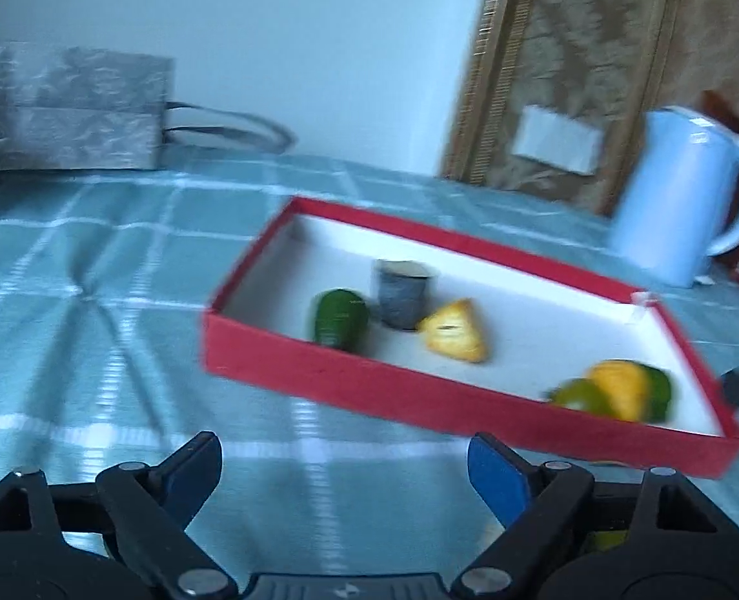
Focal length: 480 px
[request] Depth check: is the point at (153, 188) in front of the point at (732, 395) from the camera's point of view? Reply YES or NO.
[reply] NO
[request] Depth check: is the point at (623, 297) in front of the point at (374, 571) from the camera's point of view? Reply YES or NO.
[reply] NO
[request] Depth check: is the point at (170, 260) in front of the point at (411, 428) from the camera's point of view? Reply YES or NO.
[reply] NO
